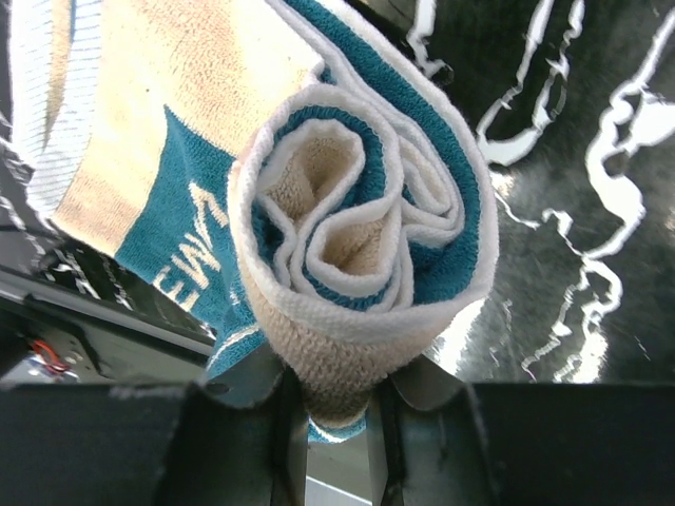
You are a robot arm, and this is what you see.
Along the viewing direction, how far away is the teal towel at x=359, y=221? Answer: about 3.4 in
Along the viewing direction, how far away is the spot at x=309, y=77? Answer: about 4.7 in
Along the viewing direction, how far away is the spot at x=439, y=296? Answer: about 3.7 in
